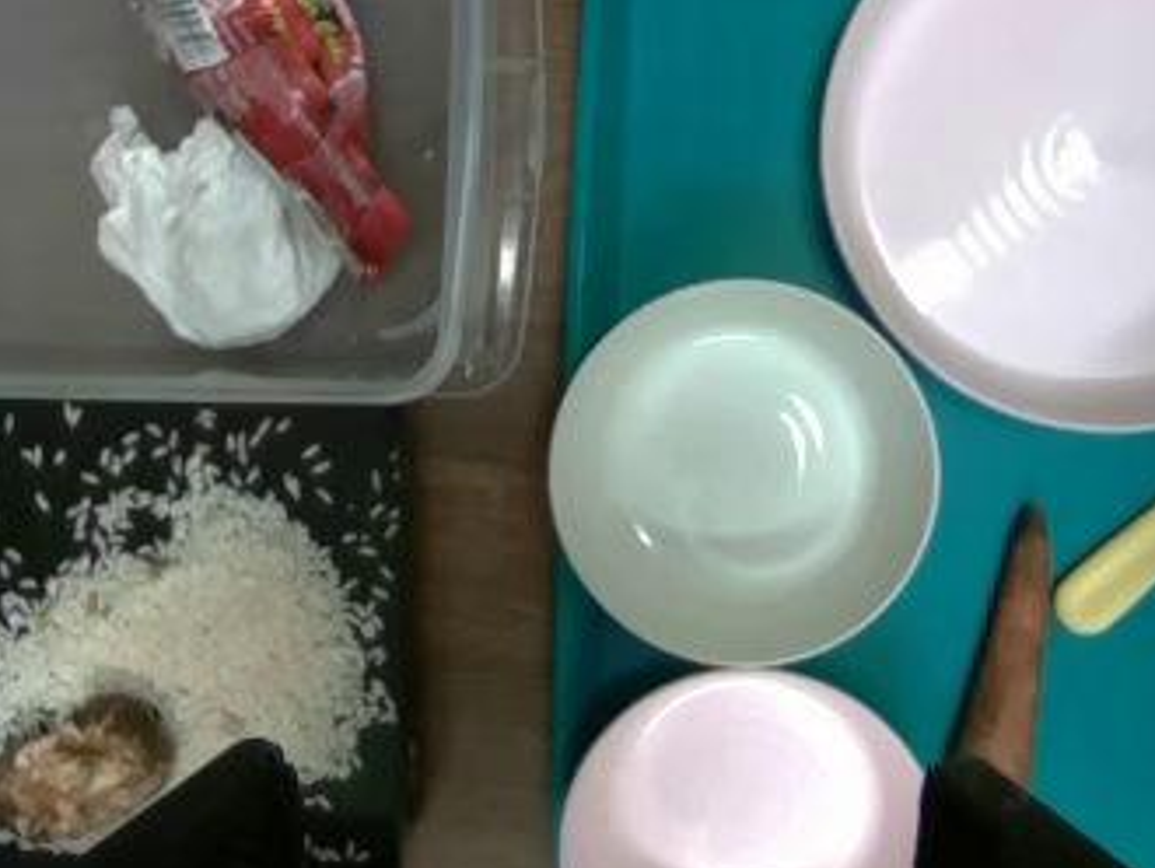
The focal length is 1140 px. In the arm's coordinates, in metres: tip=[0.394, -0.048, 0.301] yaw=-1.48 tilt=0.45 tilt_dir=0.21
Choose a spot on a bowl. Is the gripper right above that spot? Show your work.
Bowl: pixel (743, 470)
Going straight down, the gripper lands at: (659, 489)
Gap right in the picture ≈ 0.029 m
Gap up in the picture ≈ 0.006 m
Picture right, in the arm's axes = (cos(yaw), sin(yaw)) = (cos(-1.48), sin(-1.48)) = (0.091, -0.996)
Picture up, in the arm's axes = (-sin(yaw), cos(yaw)) = (0.996, 0.091)
Move = gap right * picture right + gap up * picture up = 0.029 * (0.091, -0.996) + 0.006 * (0.996, 0.091) = (0.009, -0.028) m
Target = tip + move = (0.394, -0.048) + (0.009, -0.028) = (0.403, -0.076) m
Length of the move = sqrt(0.009^2 + (-0.028)^2) = 0.029 m
Lined up (within 0.02 m)? 0.029 >= 0.02, so no
